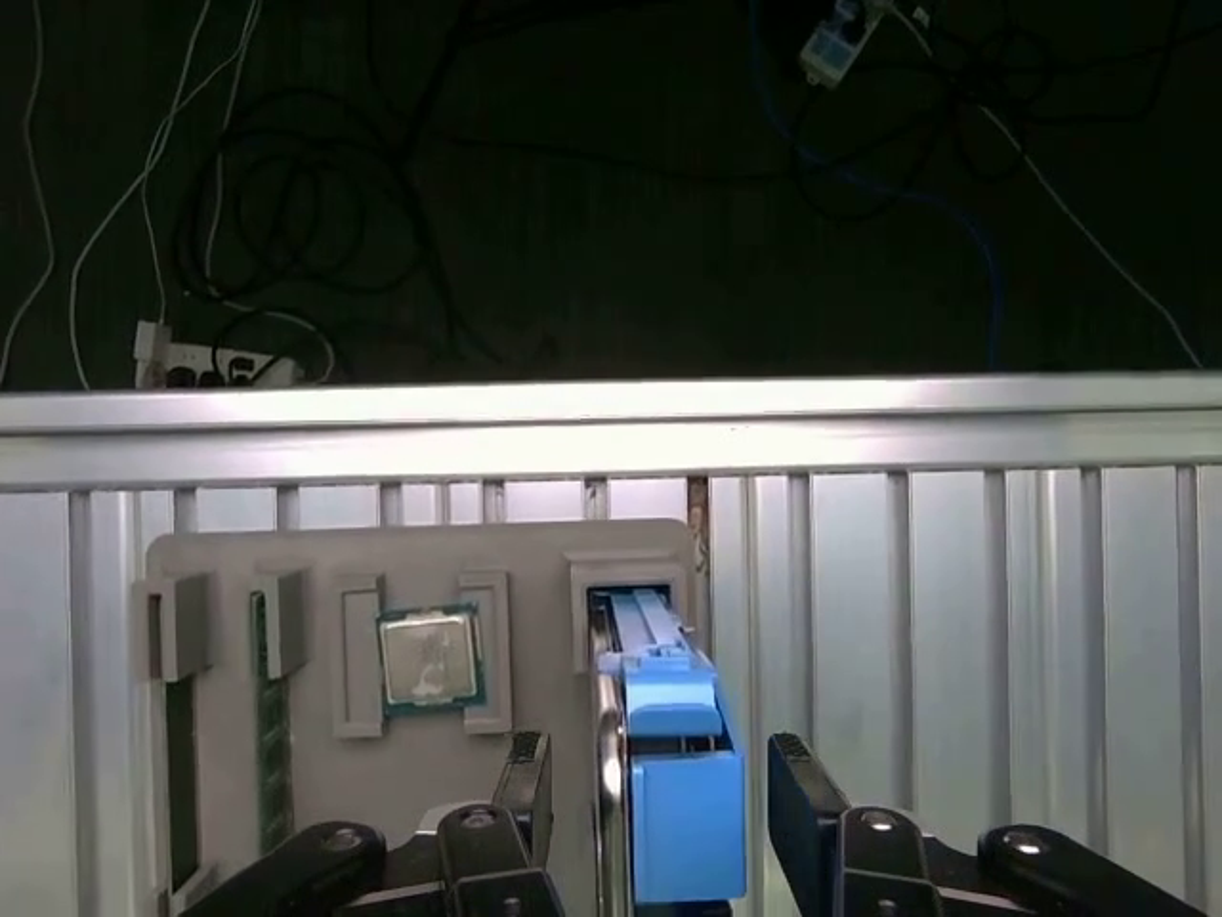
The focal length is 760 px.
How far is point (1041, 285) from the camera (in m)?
1.137
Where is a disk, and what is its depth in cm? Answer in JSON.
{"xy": [669, 765], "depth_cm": 13.6}
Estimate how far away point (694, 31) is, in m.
1.112
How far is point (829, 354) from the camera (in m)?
1.126
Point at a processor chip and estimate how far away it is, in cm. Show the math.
Position in the image: (430, 660)
Opposite edges: (380, 662), (480, 654)
Size in pixels = sqrt((480 - 380)**2 + (662 - 654)**2) = 100 px
Physical size ~ 3.7 cm
Depth = focal length * physical size / size in pixels = 760 * 3.7 / 100 = 28.1 cm
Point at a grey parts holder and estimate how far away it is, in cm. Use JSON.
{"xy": [535, 554], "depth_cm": 28.6}
